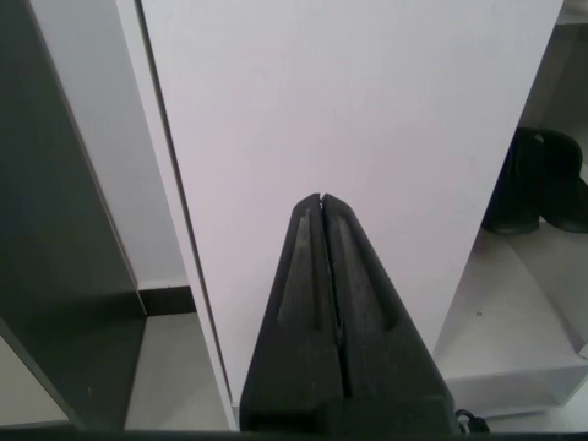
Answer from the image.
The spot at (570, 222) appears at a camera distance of 40 centimeters.
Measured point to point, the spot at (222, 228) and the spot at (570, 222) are 34 centimeters apart.
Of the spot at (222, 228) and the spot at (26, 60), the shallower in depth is the spot at (222, 228).
